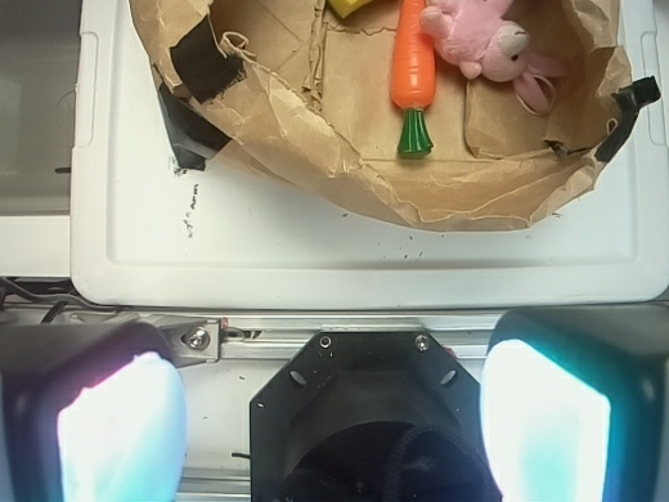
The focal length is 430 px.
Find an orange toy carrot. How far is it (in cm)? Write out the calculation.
Location: (413, 61)
Opposite edges: (393, 65), (434, 65)
Span in pixels = 434 - 393 = 41 px
Actual span ≈ 2.6 cm
Distance = focal length × actual span / span in pixels = 430 × 2.6 / 41 = 27.3 cm
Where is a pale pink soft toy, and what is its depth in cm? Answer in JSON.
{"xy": [484, 44], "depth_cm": 25.3}
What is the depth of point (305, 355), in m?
0.251
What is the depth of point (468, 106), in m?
0.276
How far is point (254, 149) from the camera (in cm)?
18.3
